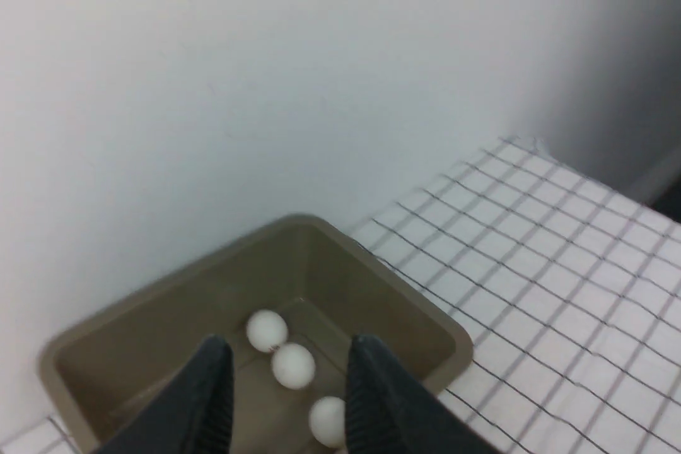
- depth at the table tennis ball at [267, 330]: 22 inches
